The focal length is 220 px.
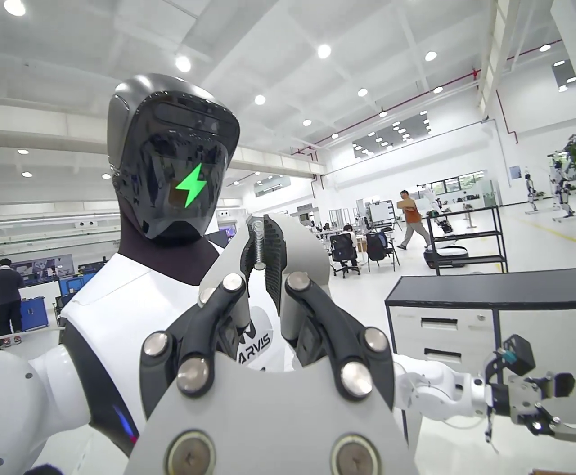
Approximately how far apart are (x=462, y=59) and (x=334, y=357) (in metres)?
7.173

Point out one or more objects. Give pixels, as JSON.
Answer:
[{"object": "small threaded bolt", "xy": [258, 245]}]

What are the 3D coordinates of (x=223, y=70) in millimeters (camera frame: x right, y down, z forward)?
(-981, -3019, 4056)

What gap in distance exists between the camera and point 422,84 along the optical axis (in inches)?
208.53

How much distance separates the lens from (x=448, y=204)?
19.508ft

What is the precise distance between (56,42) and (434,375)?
514.6cm

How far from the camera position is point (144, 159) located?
265 millimetres

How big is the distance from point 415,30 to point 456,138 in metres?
3.613

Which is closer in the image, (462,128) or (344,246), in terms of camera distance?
(344,246)

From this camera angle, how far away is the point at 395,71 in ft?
15.495

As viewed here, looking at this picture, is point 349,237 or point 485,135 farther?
point 485,135

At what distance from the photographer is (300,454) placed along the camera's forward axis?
44 mm

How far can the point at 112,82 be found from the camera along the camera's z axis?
365.0 centimetres

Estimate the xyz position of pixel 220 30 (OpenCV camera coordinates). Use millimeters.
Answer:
(-894, -3264, 3413)

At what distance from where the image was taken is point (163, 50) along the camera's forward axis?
3.437 metres

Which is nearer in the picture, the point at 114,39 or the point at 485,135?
the point at 114,39

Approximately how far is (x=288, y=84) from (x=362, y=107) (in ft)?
8.150

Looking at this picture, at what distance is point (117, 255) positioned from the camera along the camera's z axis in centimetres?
30.7
